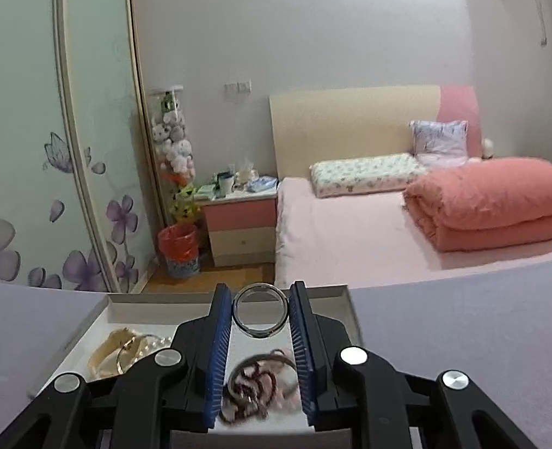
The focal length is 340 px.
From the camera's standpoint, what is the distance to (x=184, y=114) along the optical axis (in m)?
2.15

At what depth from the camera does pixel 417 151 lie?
2001 millimetres

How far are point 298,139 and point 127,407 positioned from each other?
2144 millimetres

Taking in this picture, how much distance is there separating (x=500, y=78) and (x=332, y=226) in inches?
73.63

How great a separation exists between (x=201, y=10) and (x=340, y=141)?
130.5 cm

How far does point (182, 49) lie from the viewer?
6.564 feet

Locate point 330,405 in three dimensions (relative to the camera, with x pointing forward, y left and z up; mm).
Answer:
(69, -13, -42)

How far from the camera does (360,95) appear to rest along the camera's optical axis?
2016 mm

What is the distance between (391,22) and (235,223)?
1.71m

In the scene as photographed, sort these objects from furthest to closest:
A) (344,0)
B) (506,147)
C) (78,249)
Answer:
(506,147)
(344,0)
(78,249)

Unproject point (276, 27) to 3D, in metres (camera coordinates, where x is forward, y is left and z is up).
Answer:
(1.938, -0.017, 1.285)

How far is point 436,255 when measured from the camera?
109.8cm

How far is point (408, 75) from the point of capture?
6.546 ft

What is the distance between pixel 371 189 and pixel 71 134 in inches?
61.63

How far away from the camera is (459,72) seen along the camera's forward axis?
1.96 meters

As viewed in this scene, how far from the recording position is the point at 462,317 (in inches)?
13.56

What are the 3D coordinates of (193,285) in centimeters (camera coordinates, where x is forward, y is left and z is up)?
(194.8, 48.9, -36.5)

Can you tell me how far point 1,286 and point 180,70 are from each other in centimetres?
193.2

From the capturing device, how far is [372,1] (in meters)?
1.84

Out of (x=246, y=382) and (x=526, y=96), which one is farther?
(x=526, y=96)

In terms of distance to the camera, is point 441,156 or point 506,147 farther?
point 506,147

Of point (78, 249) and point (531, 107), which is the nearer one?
point (78, 249)

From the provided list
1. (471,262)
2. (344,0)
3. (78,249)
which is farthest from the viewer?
(344,0)
